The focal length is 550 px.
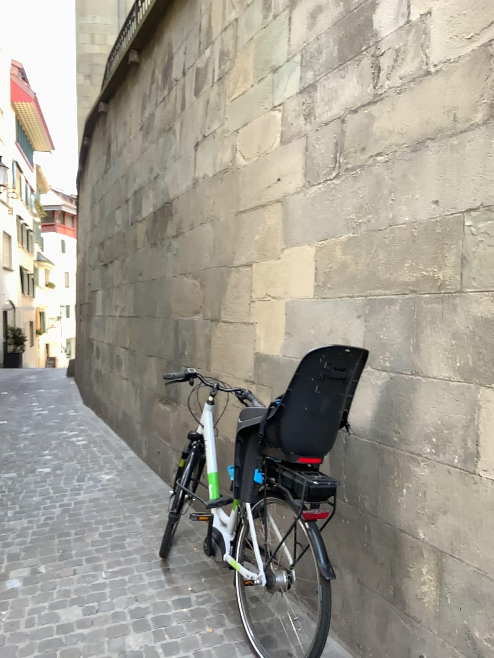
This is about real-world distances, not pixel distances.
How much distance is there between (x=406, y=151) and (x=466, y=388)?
0.92m

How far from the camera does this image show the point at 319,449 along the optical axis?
215 centimetres

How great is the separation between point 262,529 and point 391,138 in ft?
5.55

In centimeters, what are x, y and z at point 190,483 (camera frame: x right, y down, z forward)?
(-34, 92, 324)

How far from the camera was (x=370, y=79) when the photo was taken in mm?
2297

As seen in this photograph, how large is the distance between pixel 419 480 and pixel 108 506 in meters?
2.70

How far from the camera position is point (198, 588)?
283 centimetres

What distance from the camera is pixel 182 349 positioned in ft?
14.1

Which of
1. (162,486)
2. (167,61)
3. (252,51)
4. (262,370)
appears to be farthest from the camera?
(167,61)

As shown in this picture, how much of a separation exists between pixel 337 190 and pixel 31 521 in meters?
2.99

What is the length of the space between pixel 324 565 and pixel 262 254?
162 centimetres

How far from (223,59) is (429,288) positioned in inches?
97.0

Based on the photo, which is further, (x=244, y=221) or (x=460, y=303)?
(x=244, y=221)

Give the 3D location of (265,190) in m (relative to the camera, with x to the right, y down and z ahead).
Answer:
(0.09, -0.77, 3.09)

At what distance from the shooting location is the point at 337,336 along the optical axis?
2.43 metres

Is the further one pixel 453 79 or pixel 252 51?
pixel 252 51

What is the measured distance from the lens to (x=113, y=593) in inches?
111

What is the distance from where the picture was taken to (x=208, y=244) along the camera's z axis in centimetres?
382

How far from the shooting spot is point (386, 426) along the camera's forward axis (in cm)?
216

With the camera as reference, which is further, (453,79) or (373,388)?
(373,388)

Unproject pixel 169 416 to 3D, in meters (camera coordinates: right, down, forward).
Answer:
(-0.63, 0.72, 4.44)

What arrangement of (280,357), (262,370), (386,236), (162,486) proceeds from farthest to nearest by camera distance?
(162,486) > (262,370) > (280,357) > (386,236)

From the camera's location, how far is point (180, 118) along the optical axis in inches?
175
